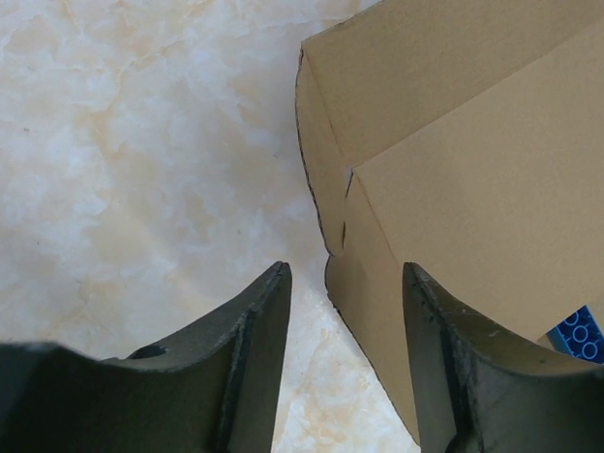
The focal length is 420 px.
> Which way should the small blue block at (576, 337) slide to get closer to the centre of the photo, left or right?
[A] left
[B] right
[A]
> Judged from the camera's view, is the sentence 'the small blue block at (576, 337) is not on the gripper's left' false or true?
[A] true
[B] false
[A]
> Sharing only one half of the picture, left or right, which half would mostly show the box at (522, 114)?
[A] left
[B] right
[B]
